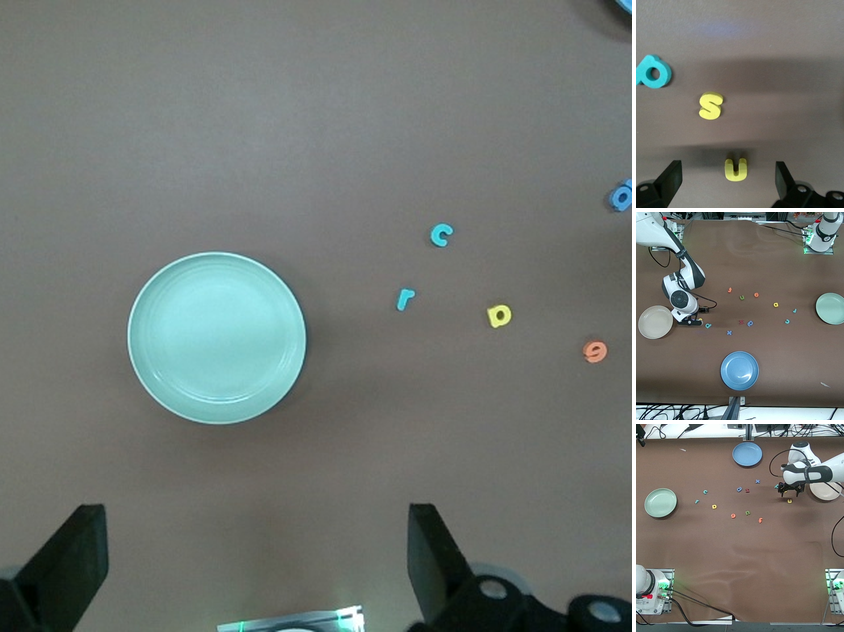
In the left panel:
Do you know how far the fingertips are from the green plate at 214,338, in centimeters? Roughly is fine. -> 43 cm.
